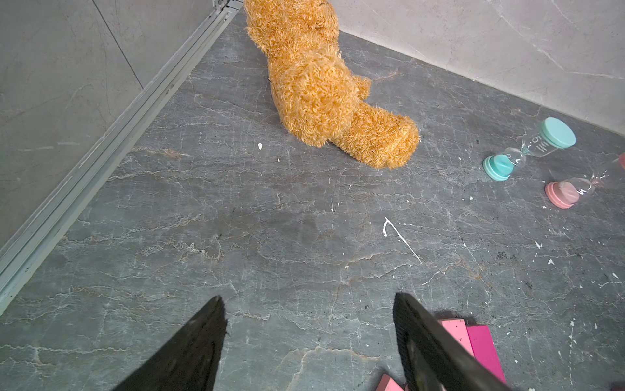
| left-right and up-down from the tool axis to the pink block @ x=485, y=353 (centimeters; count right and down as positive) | 19, 17 |
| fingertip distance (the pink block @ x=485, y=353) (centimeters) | 26 |
